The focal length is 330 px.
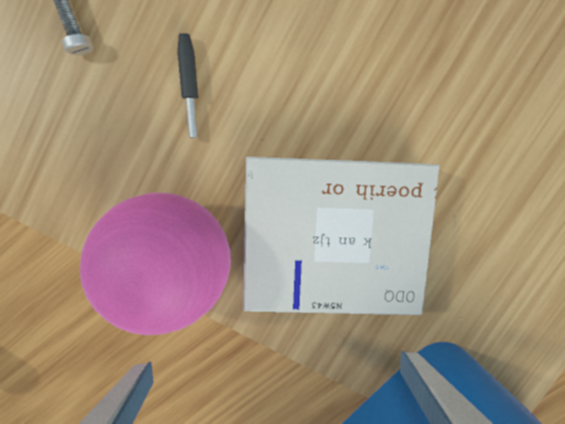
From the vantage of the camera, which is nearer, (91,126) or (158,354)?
(91,126)

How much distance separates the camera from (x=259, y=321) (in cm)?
17.1

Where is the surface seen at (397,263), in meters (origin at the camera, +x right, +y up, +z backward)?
(0.052, -0.023, -0.146)

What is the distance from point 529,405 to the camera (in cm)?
18.5

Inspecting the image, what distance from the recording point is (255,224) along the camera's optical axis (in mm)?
141

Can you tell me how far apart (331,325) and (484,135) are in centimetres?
12.2

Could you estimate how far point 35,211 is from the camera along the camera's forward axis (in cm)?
15.8

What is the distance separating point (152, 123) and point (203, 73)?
0.108ft

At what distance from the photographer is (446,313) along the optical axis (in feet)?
0.569

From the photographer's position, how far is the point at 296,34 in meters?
0.148

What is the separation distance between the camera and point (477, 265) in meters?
0.170

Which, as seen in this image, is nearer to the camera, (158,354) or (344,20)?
(344,20)

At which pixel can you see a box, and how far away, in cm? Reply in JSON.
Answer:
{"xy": [337, 235], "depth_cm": 14.3}

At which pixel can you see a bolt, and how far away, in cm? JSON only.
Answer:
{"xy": [73, 31], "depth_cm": 13.8}

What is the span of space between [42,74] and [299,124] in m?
0.119

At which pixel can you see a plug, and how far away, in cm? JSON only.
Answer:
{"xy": [188, 80], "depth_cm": 14.3}

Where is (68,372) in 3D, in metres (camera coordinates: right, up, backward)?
(-0.113, -0.085, -0.173)

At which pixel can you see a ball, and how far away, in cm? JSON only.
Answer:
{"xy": [155, 263], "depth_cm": 10.8}

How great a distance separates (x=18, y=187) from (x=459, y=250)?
0.220 meters

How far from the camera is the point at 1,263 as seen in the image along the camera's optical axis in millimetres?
162

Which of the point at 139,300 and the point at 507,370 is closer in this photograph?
the point at 139,300
